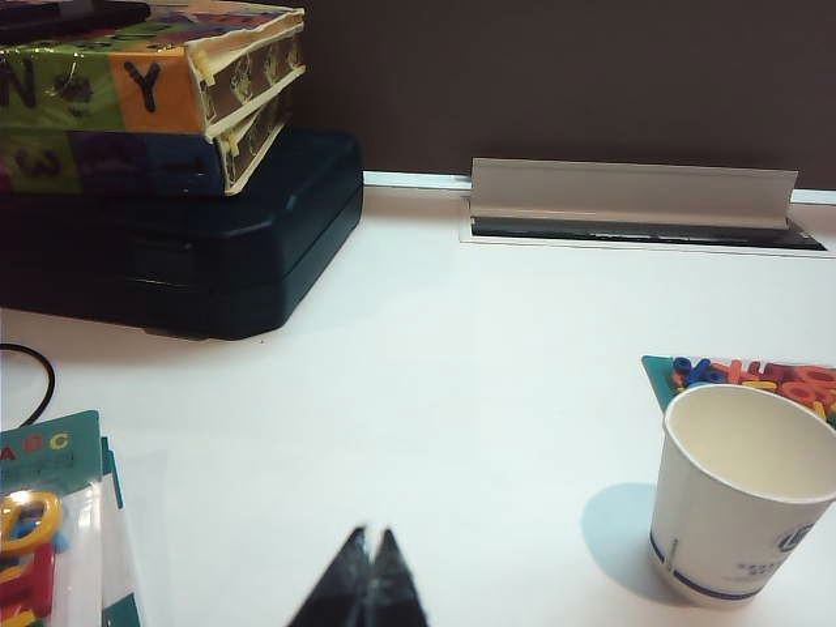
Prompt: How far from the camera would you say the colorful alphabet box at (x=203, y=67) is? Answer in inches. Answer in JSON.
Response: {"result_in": 15.3}

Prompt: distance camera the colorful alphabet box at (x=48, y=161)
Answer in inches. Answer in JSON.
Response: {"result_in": 16.8}

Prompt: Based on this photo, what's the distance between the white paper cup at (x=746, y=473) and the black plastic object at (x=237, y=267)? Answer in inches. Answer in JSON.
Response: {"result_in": 13.3}

